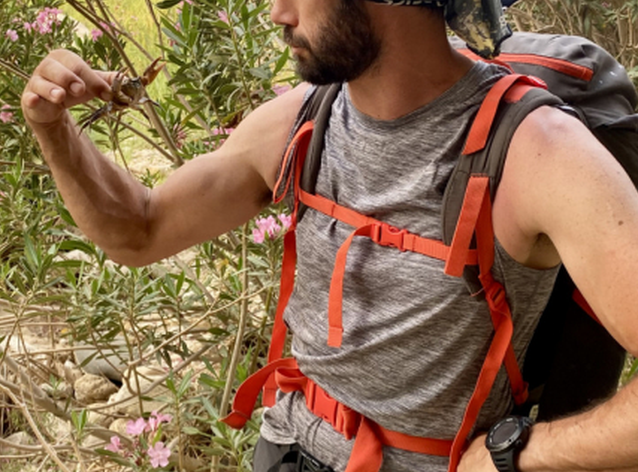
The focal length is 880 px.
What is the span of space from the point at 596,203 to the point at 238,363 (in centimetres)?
172

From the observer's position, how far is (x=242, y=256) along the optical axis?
8.64 ft

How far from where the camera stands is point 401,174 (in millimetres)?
1469

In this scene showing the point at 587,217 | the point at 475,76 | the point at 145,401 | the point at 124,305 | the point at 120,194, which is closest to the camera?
the point at 587,217

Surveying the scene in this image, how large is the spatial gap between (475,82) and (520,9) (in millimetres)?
3856

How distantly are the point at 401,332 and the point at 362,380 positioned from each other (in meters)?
0.13

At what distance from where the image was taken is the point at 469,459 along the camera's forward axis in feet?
4.60

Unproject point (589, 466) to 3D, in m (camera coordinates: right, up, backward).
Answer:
(0.37, -0.31, -1.28)

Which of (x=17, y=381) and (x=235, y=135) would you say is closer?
(x=235, y=135)

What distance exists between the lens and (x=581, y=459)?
50.4 inches

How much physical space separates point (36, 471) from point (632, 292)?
86.5 inches

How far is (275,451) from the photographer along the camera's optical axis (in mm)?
1736

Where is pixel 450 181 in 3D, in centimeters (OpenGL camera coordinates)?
(20, 8, -136)

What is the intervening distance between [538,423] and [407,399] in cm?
22

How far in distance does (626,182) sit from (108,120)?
143 centimetres

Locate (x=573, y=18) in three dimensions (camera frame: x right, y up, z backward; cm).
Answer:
(138, 119, -488)

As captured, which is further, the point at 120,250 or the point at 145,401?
the point at 145,401

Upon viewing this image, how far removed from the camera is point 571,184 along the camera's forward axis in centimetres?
122

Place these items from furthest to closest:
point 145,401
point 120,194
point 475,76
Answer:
point 145,401, point 120,194, point 475,76

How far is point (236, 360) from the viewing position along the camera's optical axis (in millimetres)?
2621

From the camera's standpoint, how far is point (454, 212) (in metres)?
1.35

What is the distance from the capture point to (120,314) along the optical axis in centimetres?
258
